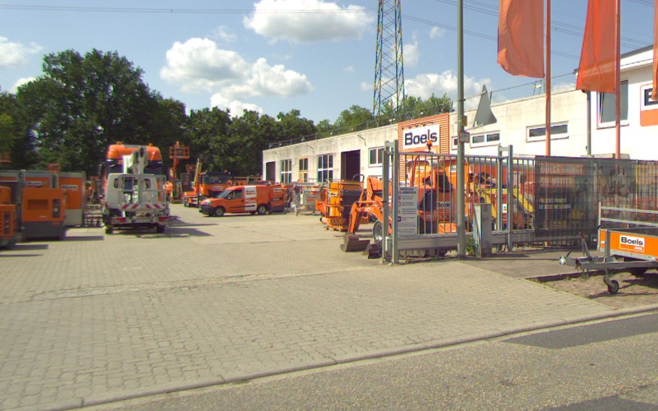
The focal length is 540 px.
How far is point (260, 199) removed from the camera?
35482 millimetres

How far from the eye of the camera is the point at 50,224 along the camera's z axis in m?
18.0

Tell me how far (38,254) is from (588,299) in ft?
49.0

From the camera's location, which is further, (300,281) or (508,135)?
(508,135)

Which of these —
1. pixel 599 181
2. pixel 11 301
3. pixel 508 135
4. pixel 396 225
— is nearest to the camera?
pixel 11 301

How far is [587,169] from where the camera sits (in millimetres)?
11915

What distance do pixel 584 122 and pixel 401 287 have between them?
48.9ft

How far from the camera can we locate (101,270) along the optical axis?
1245cm

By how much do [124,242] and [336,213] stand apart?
7.27 metres

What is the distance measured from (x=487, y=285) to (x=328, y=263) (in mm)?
4339

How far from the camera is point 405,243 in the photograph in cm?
1026

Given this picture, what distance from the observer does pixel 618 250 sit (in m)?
8.16

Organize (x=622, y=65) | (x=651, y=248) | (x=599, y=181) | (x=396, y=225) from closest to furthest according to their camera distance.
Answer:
(x=651, y=248), (x=396, y=225), (x=599, y=181), (x=622, y=65)

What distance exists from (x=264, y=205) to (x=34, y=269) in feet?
75.7

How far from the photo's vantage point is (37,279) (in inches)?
443

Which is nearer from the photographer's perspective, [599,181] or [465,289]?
[465,289]

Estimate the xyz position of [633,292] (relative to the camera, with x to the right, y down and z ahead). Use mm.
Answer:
(4860, 1353, 8046)

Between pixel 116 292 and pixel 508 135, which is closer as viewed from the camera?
pixel 116 292

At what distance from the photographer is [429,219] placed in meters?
11.1

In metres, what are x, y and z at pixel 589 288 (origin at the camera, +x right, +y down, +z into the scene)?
(4.34, 1.35, 8.49)

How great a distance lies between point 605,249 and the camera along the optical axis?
7825 mm

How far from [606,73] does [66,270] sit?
44.7 ft

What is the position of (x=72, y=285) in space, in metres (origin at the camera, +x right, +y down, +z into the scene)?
(-4.52, 1.35, 10.40)
